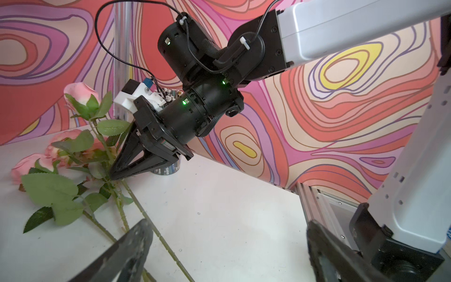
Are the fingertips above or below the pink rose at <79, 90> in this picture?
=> below
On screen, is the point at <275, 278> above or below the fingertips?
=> below
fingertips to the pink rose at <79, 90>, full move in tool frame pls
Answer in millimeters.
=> left 239 millimetres; up 38 millimetres; forward 199 millimetres
